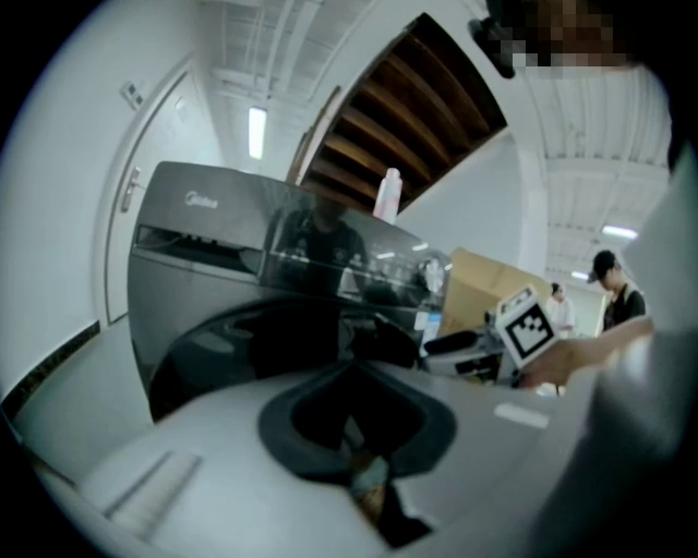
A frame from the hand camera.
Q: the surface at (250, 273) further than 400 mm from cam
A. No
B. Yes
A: A. No
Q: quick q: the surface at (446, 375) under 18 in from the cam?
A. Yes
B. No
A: A. Yes
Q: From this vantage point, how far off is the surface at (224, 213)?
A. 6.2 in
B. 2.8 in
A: A. 6.2 in
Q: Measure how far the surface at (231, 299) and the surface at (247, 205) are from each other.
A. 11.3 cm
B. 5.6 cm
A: A. 11.3 cm
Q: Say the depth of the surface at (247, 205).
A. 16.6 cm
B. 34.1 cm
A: A. 16.6 cm
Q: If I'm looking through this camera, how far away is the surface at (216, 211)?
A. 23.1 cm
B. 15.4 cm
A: B. 15.4 cm
